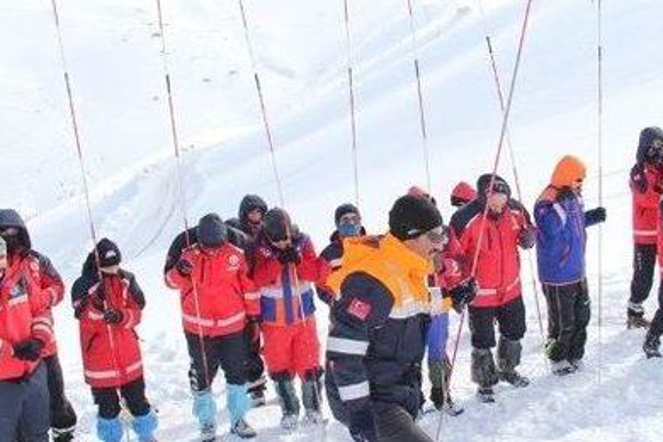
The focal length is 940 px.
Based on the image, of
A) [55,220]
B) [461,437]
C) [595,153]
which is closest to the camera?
[461,437]

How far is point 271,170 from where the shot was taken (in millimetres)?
21688

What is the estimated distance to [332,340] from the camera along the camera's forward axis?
4764mm

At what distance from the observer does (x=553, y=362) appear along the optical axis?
25.3 ft

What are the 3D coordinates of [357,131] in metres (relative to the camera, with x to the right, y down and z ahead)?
(0.66, -2.23, 23.59)

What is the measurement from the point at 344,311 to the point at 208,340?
2.63 m

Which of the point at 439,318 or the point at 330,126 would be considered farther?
the point at 330,126

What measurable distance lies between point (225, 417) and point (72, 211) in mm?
18235

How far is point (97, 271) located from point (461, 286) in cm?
285

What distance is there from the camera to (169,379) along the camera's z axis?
30.0 ft

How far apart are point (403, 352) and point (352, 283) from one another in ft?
1.62

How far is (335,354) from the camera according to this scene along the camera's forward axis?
15.6ft

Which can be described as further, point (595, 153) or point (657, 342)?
point (595, 153)

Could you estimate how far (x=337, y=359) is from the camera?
475 centimetres

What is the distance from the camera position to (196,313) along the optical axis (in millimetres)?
7090

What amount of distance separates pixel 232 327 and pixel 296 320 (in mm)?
496

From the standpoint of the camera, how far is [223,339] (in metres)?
7.08

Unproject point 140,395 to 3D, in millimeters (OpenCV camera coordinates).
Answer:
(-1464, 1334, 7169)

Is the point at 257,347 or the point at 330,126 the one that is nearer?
the point at 257,347

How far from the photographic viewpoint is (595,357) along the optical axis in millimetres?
7787

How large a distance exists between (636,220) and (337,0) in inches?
1959

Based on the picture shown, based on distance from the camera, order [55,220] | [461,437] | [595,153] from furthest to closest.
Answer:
[55,220] → [595,153] → [461,437]

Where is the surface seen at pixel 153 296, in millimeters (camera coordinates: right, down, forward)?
(-2401, 1022, 12672)
